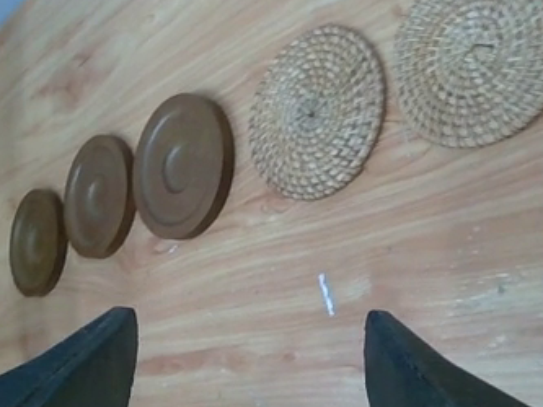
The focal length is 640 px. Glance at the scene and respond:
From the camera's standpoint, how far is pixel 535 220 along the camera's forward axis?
0.288 m

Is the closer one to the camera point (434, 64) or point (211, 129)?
point (434, 64)

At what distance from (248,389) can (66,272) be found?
0.270 meters

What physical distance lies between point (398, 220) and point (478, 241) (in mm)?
48

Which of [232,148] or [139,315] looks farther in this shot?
[139,315]

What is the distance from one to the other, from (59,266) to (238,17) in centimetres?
30.0

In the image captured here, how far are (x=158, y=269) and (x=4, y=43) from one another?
44.4 centimetres

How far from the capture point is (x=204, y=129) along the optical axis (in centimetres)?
45.7

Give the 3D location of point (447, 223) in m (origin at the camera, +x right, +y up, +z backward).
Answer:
(0.089, -0.010, -0.320)

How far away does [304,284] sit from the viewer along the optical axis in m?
0.384

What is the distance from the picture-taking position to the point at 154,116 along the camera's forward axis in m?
0.502

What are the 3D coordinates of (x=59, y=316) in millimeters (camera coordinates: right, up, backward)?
(-202, -108, -601)

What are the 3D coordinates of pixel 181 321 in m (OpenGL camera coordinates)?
(-0.066, -0.087, -0.465)

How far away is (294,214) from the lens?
398 millimetres

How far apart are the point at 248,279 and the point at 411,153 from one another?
0.142 meters

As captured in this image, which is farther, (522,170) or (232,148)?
(232,148)

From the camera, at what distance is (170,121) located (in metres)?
0.488

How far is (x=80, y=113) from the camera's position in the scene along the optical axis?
0.614 meters

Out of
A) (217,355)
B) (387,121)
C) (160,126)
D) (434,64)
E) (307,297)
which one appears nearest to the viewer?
(434,64)

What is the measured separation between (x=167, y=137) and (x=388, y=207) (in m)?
0.209

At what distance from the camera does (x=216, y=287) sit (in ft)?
1.450

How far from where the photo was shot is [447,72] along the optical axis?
1.071ft

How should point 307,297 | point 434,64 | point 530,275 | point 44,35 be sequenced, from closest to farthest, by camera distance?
point 530,275 → point 434,64 → point 307,297 → point 44,35
